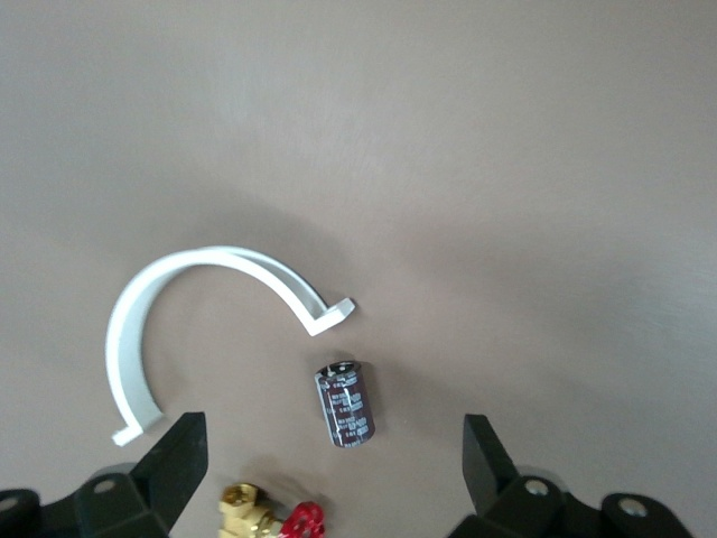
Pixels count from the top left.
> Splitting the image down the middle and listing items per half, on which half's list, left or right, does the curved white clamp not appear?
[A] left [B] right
[B] right
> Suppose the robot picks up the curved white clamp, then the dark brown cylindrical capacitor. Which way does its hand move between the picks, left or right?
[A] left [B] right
[B] right
